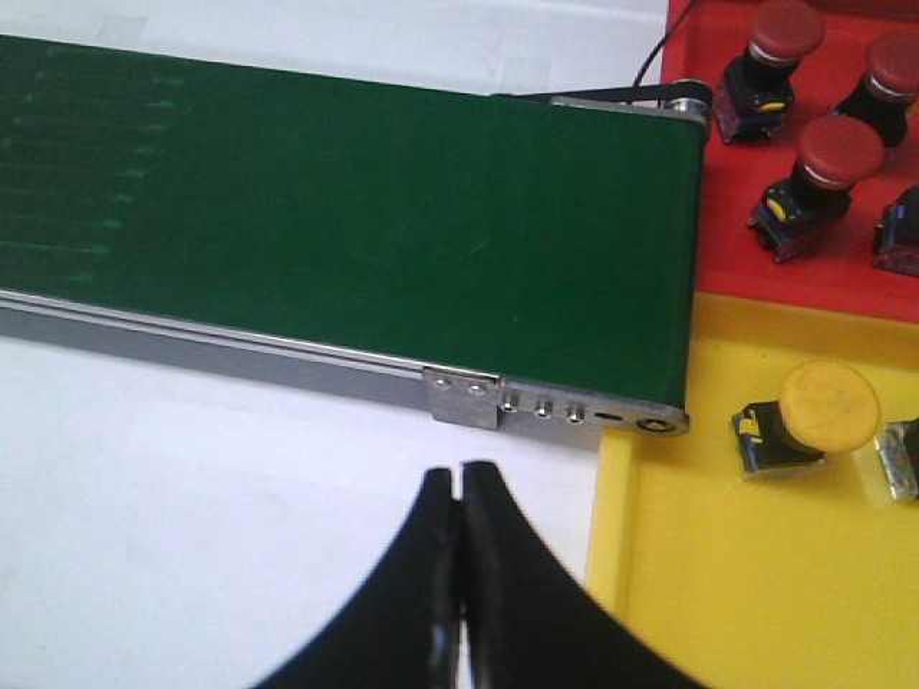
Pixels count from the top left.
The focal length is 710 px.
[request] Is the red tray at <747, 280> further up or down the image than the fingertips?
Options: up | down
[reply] up
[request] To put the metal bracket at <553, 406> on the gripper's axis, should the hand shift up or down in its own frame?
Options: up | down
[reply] down
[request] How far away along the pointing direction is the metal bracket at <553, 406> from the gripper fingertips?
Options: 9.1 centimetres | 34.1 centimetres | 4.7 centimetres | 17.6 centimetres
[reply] 17.6 centimetres
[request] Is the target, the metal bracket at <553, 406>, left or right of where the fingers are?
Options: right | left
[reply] right
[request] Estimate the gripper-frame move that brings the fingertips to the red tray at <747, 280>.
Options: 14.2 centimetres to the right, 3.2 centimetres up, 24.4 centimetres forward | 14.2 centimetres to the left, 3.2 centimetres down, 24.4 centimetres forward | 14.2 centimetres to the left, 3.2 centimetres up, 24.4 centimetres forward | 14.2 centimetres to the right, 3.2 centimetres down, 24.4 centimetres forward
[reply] 14.2 centimetres to the right, 3.2 centimetres down, 24.4 centimetres forward
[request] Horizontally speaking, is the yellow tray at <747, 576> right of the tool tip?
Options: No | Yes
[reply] Yes
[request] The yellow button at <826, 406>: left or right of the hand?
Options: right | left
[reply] right
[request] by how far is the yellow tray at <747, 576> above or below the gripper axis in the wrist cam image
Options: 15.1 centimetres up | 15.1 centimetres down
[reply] 15.1 centimetres down
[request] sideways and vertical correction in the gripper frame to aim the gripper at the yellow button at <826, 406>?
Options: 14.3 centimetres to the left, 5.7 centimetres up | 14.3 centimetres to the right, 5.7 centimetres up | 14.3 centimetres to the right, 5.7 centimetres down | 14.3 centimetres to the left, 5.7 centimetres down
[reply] 14.3 centimetres to the right, 5.7 centimetres down
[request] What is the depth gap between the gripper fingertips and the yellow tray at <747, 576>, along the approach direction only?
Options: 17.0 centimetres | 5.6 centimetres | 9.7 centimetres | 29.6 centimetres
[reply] 17.0 centimetres
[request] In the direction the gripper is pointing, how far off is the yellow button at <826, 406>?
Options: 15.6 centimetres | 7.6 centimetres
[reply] 15.6 centimetres
